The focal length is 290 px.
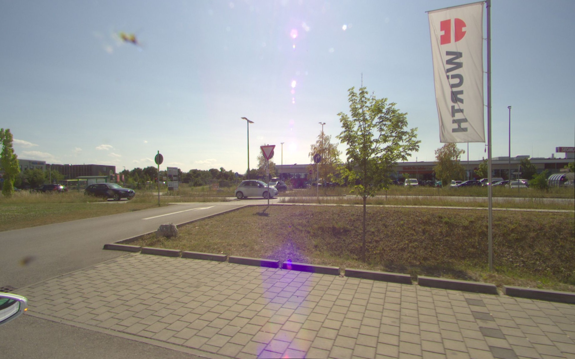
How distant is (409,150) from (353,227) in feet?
13.8

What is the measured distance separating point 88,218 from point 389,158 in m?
11.0

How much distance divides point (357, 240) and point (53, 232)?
9.68 m

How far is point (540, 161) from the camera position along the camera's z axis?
70268 millimetres

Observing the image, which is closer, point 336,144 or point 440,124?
point 440,124

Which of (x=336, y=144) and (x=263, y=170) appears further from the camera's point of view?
(x=263, y=170)

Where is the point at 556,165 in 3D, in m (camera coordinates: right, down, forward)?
(63.69, -4.50, 69.62)

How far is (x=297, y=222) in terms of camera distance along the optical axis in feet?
37.8

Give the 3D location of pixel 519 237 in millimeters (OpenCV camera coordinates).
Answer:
(7618, 1672, 9684)

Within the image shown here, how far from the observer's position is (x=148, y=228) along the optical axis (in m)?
9.07

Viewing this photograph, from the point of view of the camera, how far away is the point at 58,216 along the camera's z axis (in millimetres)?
11405

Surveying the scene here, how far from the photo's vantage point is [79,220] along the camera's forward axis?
1050cm

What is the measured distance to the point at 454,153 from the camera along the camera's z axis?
110 ft

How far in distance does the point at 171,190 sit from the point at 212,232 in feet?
104

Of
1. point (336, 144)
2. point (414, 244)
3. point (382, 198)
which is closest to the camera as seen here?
point (414, 244)

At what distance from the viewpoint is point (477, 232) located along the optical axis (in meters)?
10.2

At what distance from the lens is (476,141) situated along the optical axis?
8795 millimetres

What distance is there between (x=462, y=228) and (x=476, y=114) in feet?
13.0

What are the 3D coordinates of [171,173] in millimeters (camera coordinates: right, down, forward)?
(-14912, -1344, 37655)

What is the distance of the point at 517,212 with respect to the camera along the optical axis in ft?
37.0

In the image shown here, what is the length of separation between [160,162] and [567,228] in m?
17.8

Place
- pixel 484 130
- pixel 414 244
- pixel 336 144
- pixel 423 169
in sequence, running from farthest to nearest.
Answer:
pixel 423 169 > pixel 336 144 > pixel 414 244 > pixel 484 130
